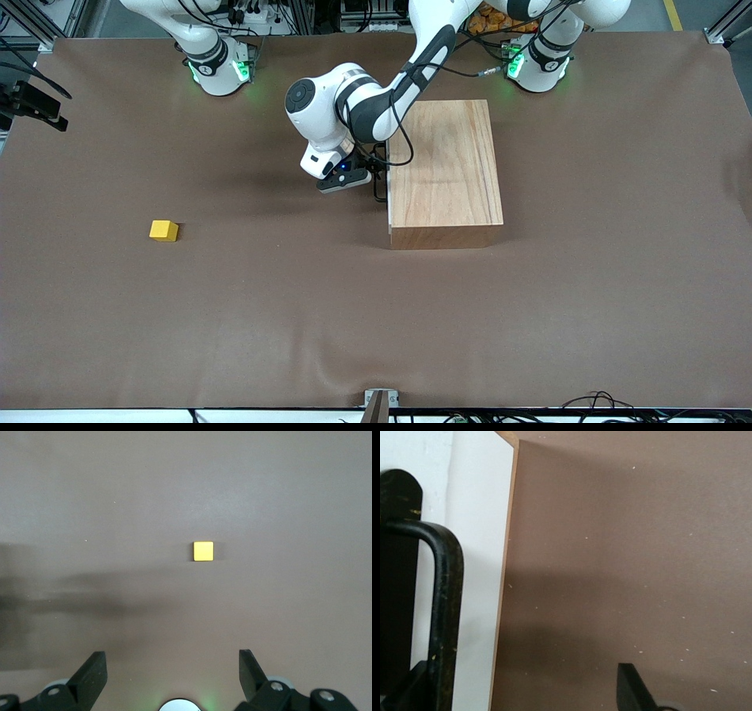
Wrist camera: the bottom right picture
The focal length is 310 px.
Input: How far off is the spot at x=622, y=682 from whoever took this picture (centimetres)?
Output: About 14.5 cm
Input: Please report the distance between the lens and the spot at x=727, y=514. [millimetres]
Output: About 242 mm
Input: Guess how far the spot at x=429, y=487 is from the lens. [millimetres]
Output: About 155 mm
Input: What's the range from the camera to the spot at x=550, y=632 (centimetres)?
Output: About 28.1 cm
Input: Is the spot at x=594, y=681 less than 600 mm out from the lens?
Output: Yes
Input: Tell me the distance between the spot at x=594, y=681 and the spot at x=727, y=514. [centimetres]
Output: About 17.5 cm
